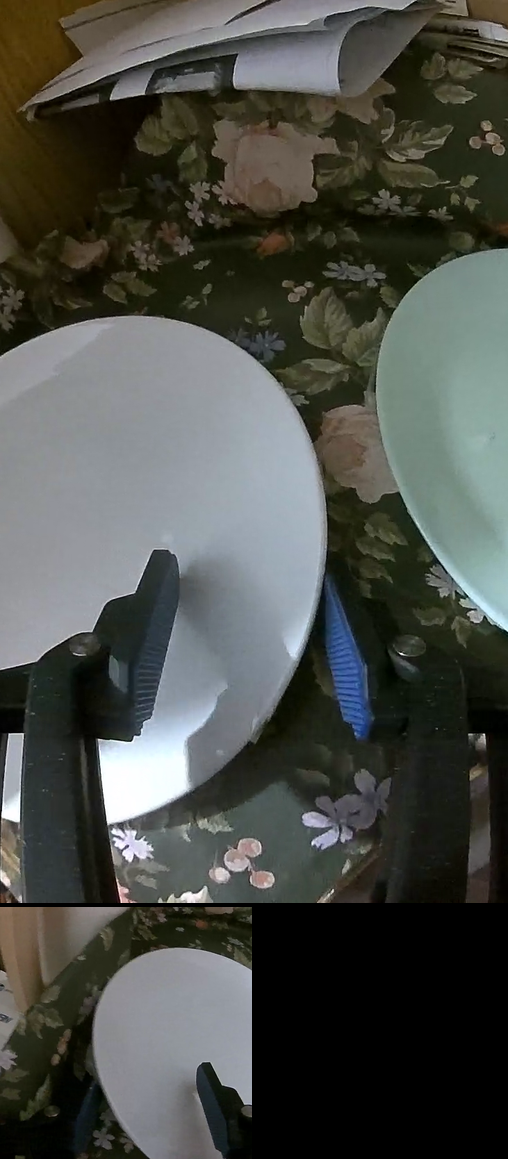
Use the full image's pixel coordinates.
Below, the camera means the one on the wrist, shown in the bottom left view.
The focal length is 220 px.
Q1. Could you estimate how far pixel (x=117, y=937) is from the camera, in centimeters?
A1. That's 12.5 cm.

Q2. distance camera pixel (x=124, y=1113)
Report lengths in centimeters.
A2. Pixel (x=124, y=1113) sits about 9.9 cm away.

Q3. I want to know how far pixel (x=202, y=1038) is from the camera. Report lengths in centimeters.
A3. Somewhere near 15.5 cm.

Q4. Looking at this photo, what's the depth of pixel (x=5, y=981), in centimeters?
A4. 14.4 cm or so.

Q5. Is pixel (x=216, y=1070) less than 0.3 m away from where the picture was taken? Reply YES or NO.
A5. YES

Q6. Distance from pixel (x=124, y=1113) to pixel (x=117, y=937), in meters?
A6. They're about 0.098 m apart.

